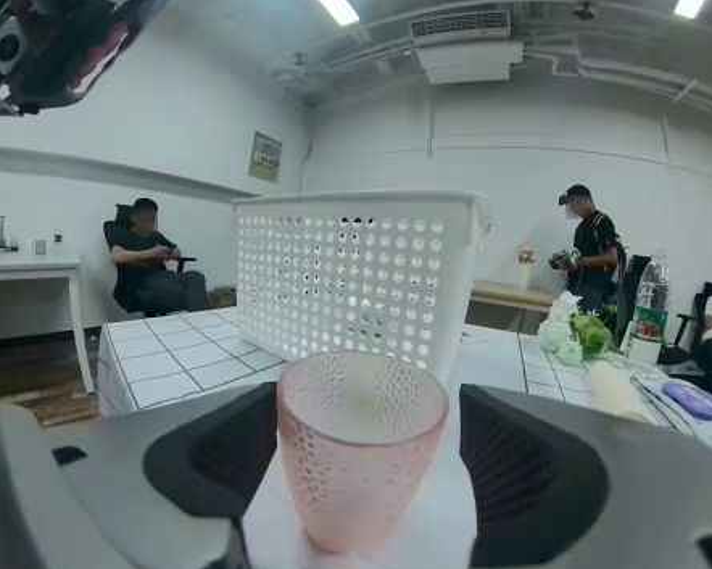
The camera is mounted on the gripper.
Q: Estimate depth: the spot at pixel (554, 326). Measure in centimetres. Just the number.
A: 39.0
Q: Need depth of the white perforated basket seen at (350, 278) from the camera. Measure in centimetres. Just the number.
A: 25.5
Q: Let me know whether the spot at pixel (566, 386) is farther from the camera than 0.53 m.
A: nope
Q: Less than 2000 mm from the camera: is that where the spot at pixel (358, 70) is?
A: nope
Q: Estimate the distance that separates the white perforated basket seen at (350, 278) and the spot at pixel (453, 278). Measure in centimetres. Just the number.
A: 10.5
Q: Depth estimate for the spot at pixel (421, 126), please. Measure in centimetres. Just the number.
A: 249.3
